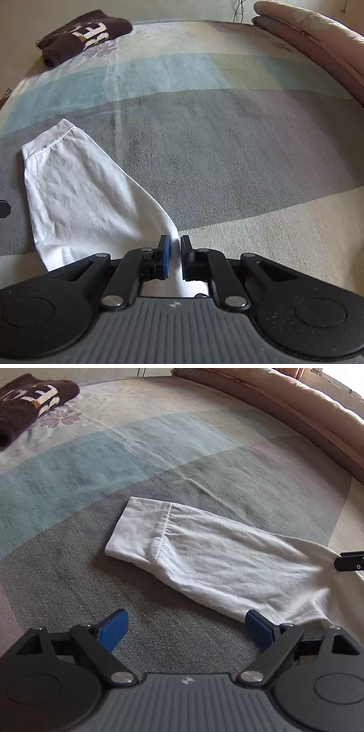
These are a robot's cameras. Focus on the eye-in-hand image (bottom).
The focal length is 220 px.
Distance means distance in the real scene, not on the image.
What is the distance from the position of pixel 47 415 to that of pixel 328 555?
60.6 cm

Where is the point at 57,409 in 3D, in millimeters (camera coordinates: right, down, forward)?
(-304, -346, 391)

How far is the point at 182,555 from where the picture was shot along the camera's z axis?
21.2cm

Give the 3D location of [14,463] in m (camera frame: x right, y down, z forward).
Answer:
(-0.271, -0.144, 0.258)

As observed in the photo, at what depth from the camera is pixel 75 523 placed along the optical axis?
21.5 cm

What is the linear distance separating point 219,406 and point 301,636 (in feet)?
2.24

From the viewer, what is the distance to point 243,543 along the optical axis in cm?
24.0

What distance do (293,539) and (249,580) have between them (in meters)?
0.10

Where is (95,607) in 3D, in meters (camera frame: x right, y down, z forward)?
(-0.073, 0.047, 0.169)

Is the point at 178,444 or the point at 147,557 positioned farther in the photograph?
the point at 178,444

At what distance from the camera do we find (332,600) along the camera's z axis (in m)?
0.21

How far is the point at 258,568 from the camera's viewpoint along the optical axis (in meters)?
0.22

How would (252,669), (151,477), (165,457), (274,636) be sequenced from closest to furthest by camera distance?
1. (252,669)
2. (274,636)
3. (151,477)
4. (165,457)

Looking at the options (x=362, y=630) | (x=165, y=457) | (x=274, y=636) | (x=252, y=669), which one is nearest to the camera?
(x=252, y=669)

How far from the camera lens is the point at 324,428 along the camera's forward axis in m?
0.55

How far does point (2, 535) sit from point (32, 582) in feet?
0.27

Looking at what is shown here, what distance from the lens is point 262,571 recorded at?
0.727 feet

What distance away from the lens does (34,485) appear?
0.24 metres

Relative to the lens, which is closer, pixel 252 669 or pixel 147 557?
pixel 252 669

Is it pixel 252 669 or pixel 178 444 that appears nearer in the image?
pixel 252 669

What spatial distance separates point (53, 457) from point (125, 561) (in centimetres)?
22.7

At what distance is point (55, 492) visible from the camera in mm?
234

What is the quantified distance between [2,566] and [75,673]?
0.19m
